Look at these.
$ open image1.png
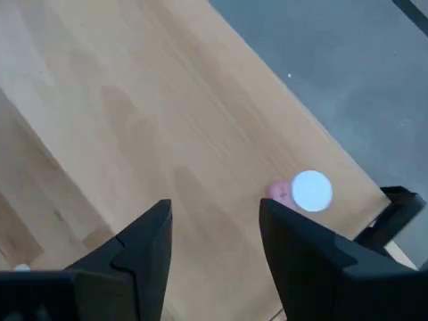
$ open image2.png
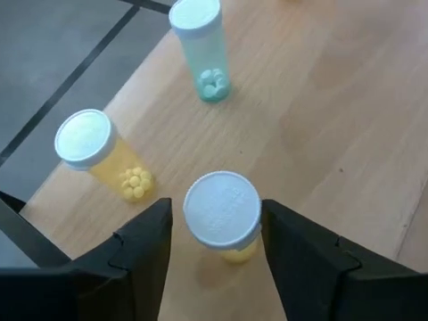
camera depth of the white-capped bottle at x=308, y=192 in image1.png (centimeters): 19
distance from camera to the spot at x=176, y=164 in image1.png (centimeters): 24
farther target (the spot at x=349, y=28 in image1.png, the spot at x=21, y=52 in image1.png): spot at x=349, y=28 in image1.png
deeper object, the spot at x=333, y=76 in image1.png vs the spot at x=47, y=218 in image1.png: spot at x=333, y=76 in image1.png
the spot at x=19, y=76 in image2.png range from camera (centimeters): 173
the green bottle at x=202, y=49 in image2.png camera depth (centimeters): 16
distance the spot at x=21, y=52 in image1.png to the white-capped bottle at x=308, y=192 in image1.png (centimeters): 26
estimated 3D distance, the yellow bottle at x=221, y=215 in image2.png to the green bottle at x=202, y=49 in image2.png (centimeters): 10
